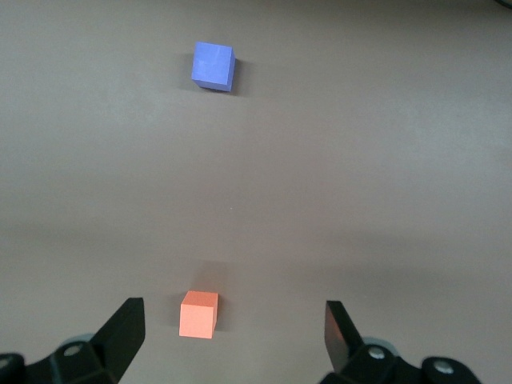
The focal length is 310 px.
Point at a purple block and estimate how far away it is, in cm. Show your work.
Location: (213, 65)
Endpoints: (192, 63), (235, 70)
Size in the image = √((235 − 192)² + (70 − 63)²) = 44 px
Actual size ≈ 7.2 cm
Depth = focal length × actual size / size in the image = 310 × 7.2 / 44 = 50.7 cm
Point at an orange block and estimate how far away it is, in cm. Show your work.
Location: (198, 314)
Endpoints: (180, 313), (217, 316)
Size in the image = √((217 − 180)² + (316 − 313)²) = 37 px
Actual size ≈ 6.8 cm
Depth = focal length × actual size / size in the image = 310 × 6.8 / 37 = 57.0 cm
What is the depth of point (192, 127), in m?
0.58
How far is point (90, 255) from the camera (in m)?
0.61
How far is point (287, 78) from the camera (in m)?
0.56
